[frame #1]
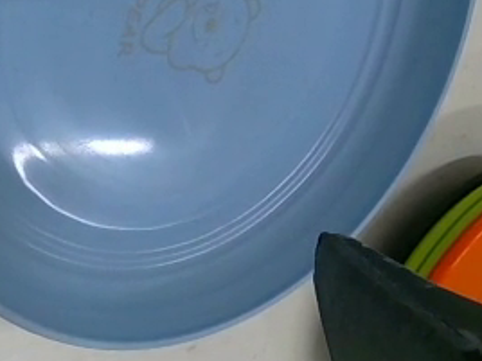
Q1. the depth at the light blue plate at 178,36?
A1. about 0.213 m

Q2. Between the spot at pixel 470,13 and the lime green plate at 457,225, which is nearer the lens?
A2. the spot at pixel 470,13

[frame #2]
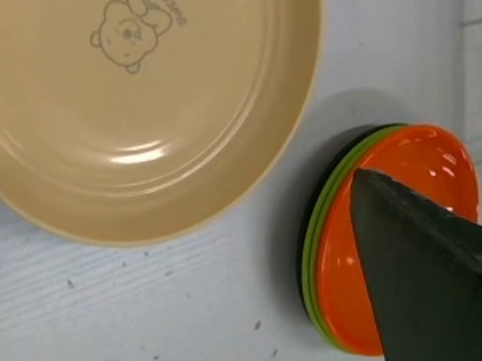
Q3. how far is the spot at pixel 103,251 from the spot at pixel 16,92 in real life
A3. about 0.098 m

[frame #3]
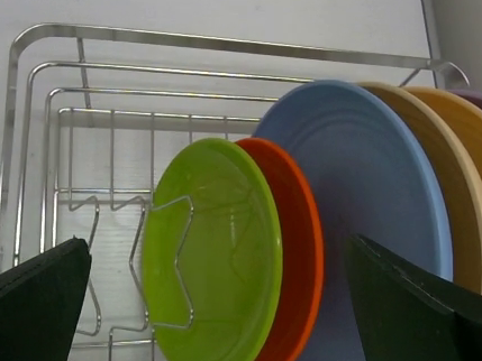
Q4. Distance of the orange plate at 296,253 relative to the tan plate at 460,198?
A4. about 0.084 m

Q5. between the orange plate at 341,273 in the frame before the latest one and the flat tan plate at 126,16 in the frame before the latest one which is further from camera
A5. the orange plate

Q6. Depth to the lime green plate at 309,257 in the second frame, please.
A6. about 0.370 m

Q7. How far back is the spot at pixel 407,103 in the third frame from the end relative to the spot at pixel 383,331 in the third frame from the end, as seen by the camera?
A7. about 0.145 m

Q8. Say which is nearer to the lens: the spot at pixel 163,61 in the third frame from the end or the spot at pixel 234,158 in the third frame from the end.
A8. the spot at pixel 163,61 in the third frame from the end

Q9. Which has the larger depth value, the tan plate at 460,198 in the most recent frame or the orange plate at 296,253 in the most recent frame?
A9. the orange plate

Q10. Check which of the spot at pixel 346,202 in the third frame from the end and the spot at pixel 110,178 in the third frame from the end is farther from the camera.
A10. the spot at pixel 346,202 in the third frame from the end

